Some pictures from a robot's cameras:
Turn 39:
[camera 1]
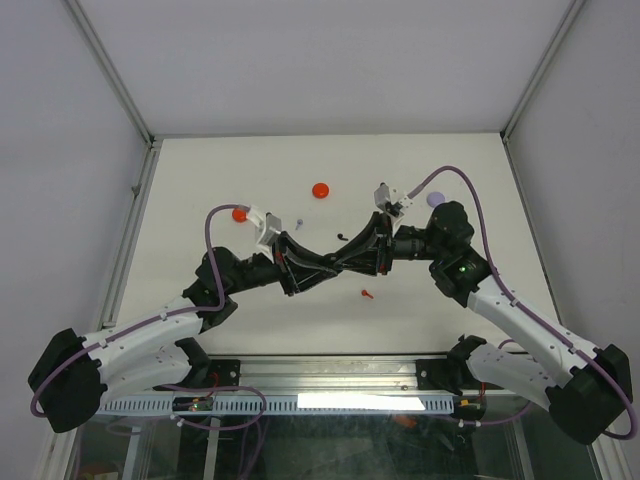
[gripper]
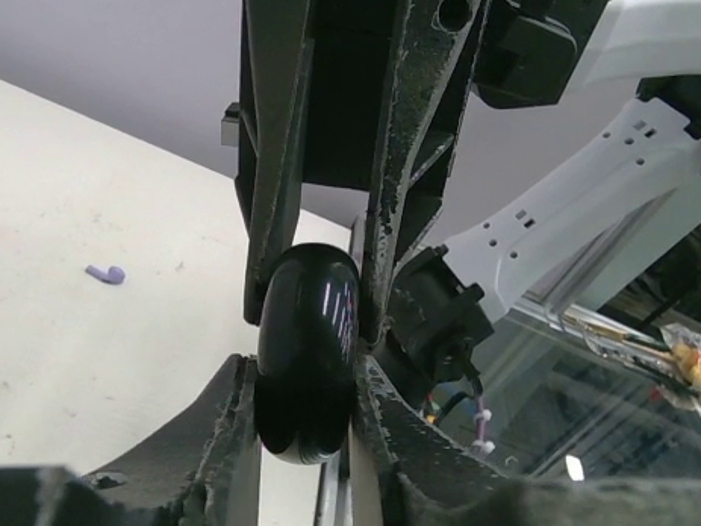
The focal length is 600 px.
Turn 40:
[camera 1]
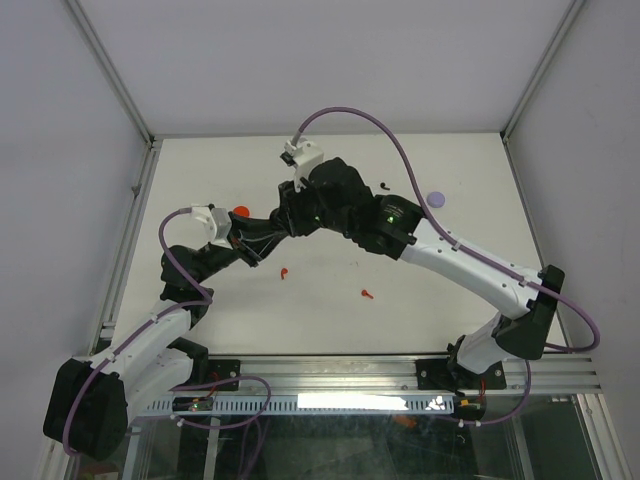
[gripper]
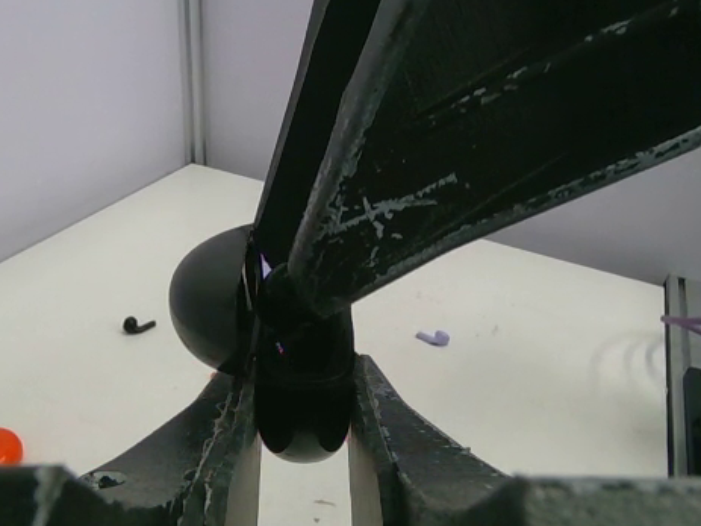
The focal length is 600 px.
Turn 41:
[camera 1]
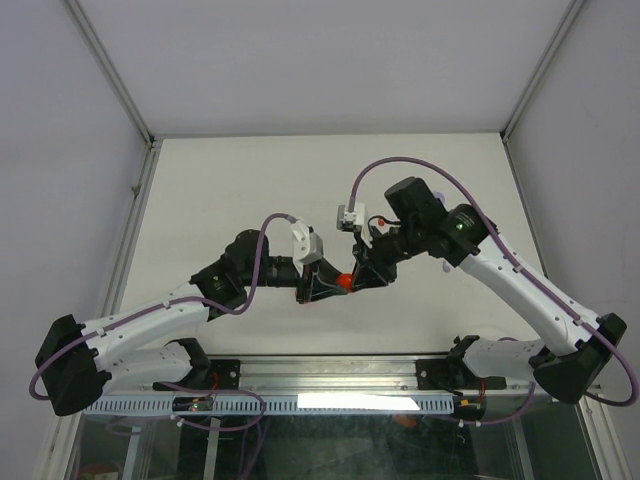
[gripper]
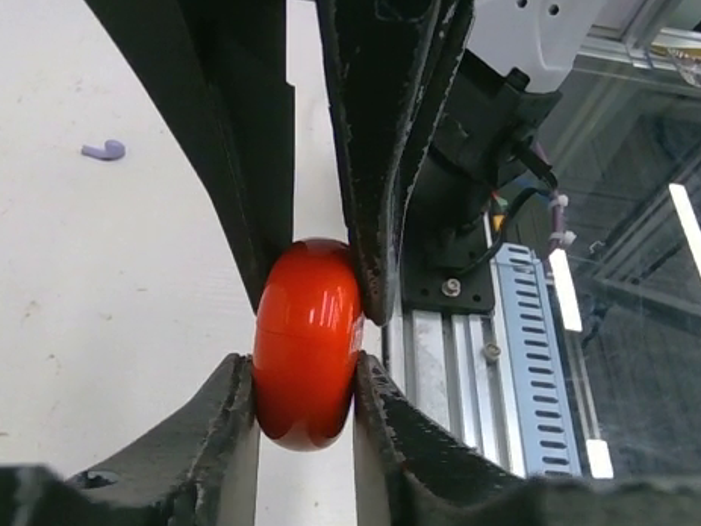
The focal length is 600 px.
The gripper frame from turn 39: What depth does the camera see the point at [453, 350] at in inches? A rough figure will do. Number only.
18
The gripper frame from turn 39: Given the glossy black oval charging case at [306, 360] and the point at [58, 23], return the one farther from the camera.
point at [58, 23]
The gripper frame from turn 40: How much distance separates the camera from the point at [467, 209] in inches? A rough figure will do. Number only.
4
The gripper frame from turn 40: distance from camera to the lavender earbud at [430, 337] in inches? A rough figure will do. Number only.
24
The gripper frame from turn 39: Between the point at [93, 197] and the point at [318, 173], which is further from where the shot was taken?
point at [93, 197]
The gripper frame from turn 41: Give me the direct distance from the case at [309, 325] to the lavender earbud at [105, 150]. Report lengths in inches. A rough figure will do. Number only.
16
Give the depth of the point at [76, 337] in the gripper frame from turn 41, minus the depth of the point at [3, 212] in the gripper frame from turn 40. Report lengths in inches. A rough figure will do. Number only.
-12
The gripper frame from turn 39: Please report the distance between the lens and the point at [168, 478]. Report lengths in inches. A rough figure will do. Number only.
3
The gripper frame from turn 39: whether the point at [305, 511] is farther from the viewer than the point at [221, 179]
no
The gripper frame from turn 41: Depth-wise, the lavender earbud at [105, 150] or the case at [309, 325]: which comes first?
case
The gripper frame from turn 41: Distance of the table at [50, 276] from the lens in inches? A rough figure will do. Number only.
15
